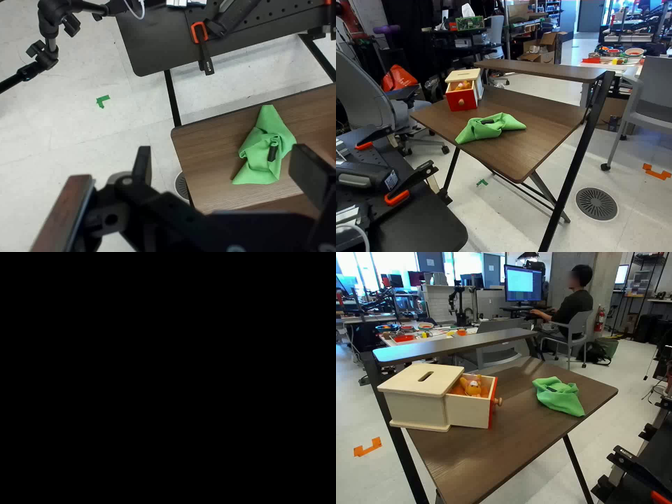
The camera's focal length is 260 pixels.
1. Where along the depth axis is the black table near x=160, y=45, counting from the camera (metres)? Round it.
0.6m
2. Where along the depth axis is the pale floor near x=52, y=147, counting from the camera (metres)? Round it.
1.5m
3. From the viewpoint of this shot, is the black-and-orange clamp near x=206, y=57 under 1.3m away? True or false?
True
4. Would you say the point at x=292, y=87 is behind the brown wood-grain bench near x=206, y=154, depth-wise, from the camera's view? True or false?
True
